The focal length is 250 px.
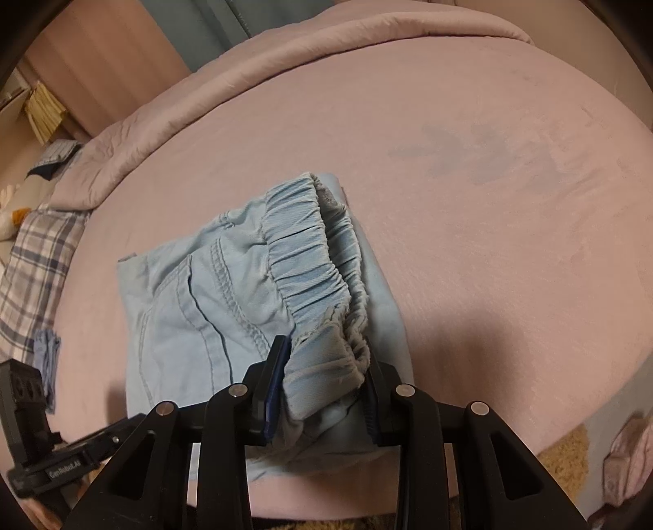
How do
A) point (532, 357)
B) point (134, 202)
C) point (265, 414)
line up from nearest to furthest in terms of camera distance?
point (265, 414)
point (532, 357)
point (134, 202)

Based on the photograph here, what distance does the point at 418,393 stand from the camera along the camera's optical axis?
71 mm

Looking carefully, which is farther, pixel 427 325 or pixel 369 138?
pixel 369 138

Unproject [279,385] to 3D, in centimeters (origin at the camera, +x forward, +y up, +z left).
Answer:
(8.1, -3.7, 1.6)

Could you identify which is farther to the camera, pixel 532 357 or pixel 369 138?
pixel 369 138

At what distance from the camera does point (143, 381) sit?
16.1 cm

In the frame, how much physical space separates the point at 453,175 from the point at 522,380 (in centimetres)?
14.5

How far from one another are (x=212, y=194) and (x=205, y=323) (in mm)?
191

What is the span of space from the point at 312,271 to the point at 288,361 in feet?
0.13

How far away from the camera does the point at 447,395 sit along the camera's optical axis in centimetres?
10.4

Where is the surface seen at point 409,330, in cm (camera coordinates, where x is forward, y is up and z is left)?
(12.5, -2.7, -4.4)

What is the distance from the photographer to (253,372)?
0.08 metres

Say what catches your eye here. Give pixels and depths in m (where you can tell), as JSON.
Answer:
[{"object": "plaid pillow", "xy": [29, 268]}, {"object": "rolled pink duvet", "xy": [253, 77], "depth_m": 0.431}, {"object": "wide pink bed", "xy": [489, 203], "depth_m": 0.139}]

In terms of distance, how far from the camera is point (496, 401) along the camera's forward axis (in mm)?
92

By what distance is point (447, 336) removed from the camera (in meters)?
0.12

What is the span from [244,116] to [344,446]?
1.564 feet

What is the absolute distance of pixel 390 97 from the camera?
0.24m

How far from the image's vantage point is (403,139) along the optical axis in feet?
0.64
